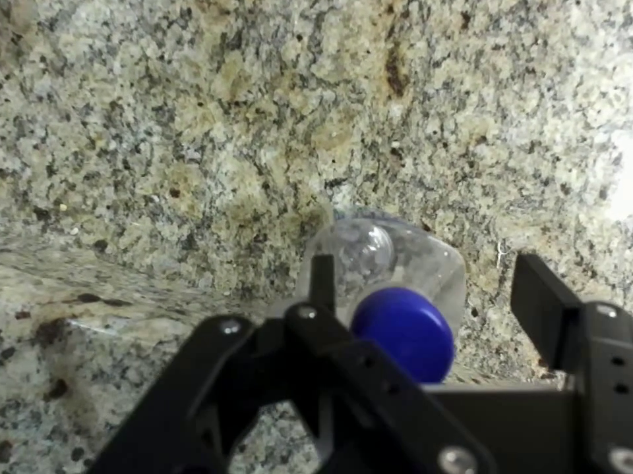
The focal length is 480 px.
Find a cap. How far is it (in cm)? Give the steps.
Pixel: (404, 332)
Opposite edges: (365, 297), (452, 363)
Span in pixels = sqrt((452 - 365)**2 + (363 - 297)**2) = 109 px
Physical span ~ 3.1 cm
Depth = focal length * physical span / span in pixels = 480 * 3.1 / 109 = 13.7 cm
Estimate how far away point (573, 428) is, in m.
0.087
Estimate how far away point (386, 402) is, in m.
0.085
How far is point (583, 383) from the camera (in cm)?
9.4
